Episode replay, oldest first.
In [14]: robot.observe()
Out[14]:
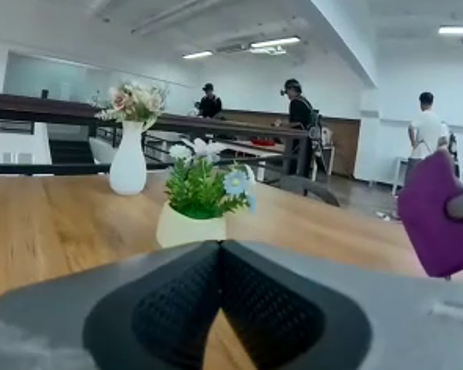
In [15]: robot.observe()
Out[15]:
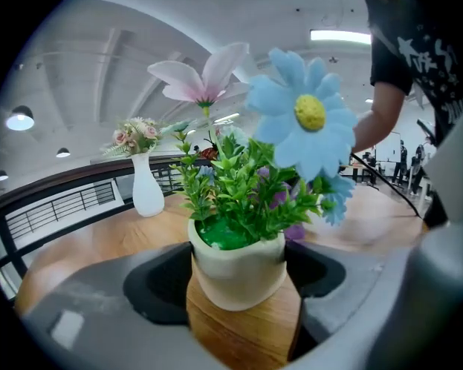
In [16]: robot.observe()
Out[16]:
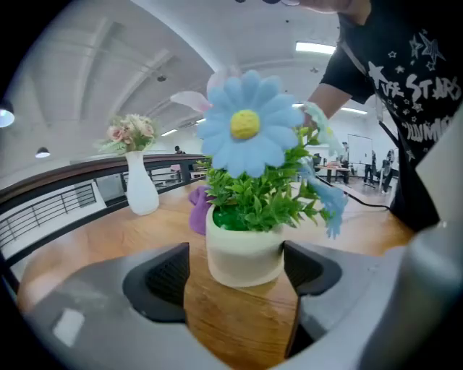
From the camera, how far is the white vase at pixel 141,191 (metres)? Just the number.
0.276
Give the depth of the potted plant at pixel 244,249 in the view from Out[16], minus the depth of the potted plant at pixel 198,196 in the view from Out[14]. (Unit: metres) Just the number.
-0.313
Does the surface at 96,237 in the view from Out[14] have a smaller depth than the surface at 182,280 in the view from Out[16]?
no
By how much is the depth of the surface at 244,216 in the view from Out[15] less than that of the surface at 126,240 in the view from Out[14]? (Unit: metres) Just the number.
0.317
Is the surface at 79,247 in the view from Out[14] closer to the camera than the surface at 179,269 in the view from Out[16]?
no
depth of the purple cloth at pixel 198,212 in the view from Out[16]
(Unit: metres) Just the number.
0.149
